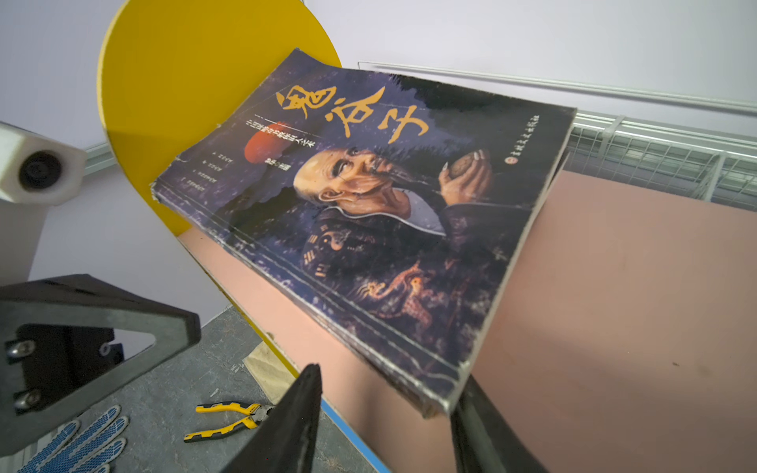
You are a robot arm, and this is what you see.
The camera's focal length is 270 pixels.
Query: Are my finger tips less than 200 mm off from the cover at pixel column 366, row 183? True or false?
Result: true
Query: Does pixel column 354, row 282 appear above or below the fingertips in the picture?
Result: above
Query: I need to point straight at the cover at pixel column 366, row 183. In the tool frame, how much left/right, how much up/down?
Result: left by 5 mm, then up by 48 mm
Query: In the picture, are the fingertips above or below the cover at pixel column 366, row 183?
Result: below
